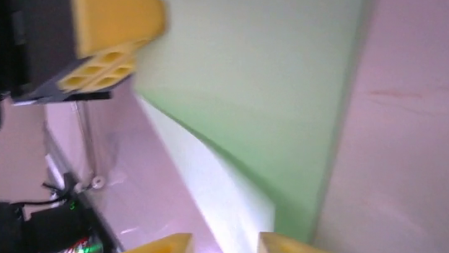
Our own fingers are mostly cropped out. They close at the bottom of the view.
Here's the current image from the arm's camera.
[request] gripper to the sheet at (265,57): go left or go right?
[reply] right
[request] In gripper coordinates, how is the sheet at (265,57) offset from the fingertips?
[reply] 1.6 cm to the right / 3.9 cm up / 6.5 cm forward
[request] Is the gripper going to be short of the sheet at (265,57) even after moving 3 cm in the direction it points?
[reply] yes
